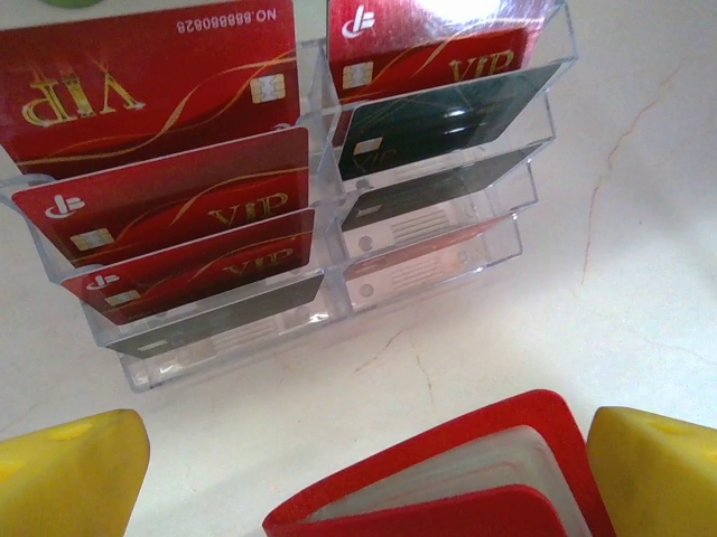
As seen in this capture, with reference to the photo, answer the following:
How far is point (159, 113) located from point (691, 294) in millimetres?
349

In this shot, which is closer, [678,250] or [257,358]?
[257,358]

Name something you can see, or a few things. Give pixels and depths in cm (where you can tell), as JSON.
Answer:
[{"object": "clear tray", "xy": [437, 274]}, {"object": "credit cards", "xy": [191, 190], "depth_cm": 14.3}]

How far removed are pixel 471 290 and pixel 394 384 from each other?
0.231 ft

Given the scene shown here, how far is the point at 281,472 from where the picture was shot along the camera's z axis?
224 mm

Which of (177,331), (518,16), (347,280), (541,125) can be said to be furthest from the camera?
(541,125)

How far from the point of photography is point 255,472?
0.724ft

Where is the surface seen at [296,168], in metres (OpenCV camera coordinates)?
(-0.022, -0.035, 0.155)

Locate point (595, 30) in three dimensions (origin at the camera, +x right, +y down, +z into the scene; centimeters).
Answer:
(15.7, -15.8, 29.0)

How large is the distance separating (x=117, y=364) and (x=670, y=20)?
413mm

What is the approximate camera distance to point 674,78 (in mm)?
308

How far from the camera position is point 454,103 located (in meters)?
0.164

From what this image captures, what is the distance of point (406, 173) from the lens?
0.792ft

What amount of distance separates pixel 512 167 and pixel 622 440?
14.8cm

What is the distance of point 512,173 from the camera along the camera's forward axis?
0.879ft

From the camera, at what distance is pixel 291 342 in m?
0.228

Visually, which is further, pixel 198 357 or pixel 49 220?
pixel 198 357

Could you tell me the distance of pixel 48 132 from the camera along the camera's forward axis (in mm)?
121
